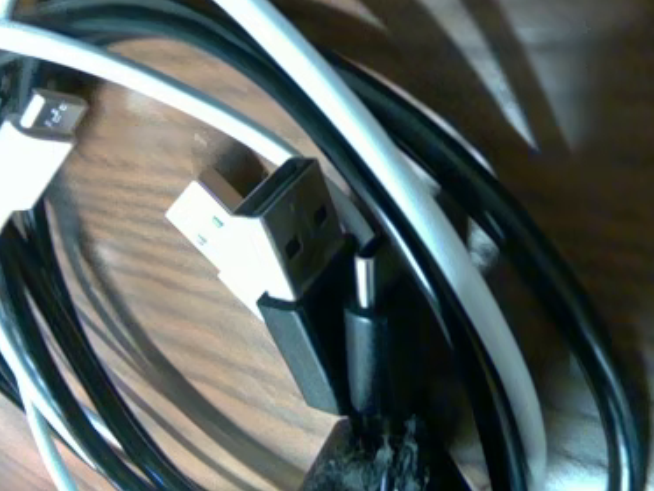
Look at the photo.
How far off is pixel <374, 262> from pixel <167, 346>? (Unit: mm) Approximately 70 mm.
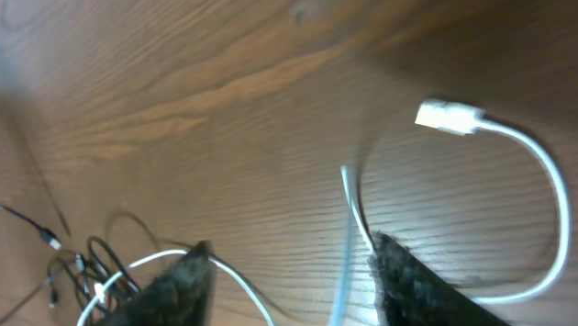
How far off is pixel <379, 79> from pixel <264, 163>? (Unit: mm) Approximately 102 mm.
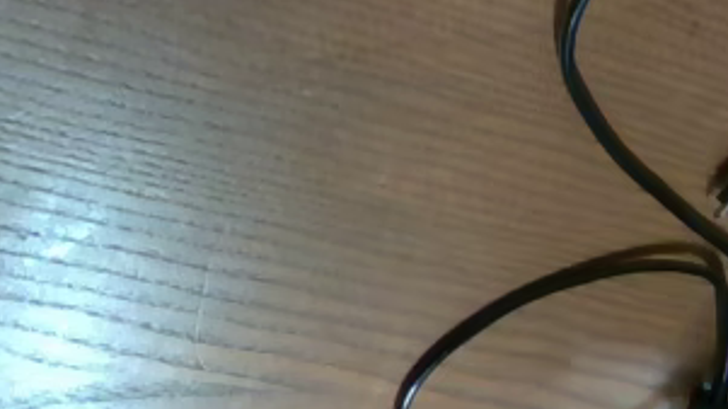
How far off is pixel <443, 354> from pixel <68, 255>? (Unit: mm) Approximately 130 mm.
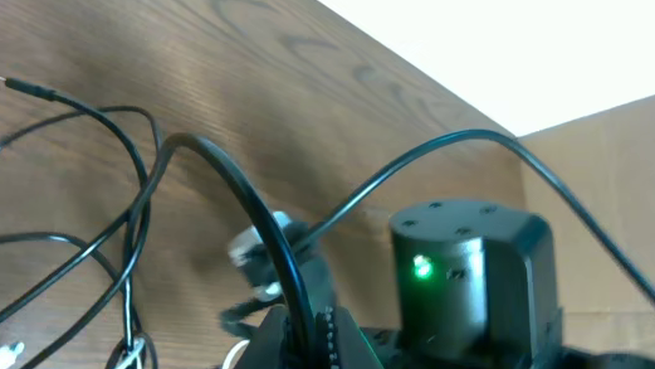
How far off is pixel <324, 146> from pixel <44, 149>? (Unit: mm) Approximately 324 mm.
